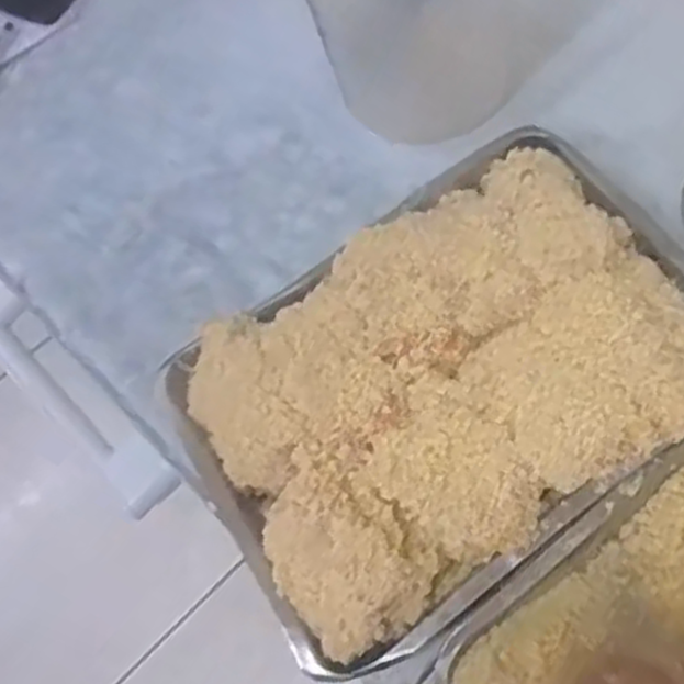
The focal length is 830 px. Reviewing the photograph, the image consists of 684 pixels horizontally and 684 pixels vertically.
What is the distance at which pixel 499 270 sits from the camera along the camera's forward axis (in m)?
0.615

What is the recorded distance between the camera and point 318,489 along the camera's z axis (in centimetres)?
57.5

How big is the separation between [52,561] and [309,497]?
1449mm

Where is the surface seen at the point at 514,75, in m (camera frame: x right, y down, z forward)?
(0.161, -0.251, 0.745)

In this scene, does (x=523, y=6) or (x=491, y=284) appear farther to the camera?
(x=523, y=6)

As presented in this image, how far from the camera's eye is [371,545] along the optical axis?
55.7 cm

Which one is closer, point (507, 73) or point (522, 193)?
point (522, 193)

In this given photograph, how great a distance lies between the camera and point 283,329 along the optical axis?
63.7 centimetres

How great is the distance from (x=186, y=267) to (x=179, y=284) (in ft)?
0.055

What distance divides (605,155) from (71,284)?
0.491m

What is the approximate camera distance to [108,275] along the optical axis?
0.765 metres

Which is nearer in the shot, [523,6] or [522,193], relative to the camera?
[522,193]

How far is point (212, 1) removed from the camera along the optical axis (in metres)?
0.854

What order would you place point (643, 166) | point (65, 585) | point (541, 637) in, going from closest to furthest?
1. point (541, 637)
2. point (643, 166)
3. point (65, 585)

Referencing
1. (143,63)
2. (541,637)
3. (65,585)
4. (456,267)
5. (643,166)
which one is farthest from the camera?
(65,585)

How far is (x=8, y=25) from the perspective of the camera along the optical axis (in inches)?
35.71

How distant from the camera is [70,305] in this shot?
761 mm

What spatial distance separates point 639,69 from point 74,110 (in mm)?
562

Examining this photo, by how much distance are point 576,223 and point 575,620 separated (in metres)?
0.285

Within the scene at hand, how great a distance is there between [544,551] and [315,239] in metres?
0.333

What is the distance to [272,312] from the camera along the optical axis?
2.141ft

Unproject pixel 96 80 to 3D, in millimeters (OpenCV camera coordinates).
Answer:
(-243, -265, 863)

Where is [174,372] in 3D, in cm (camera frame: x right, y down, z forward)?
(-12.4, 2.1, 66.8)
